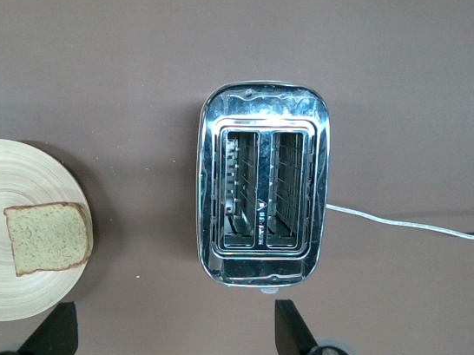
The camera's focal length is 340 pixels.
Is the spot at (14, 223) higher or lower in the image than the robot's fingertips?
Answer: Higher.
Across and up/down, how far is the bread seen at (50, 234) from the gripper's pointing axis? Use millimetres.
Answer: left by 225, down by 66
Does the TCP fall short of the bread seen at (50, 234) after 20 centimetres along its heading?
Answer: Yes.
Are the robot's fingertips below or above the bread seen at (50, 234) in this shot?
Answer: Below.
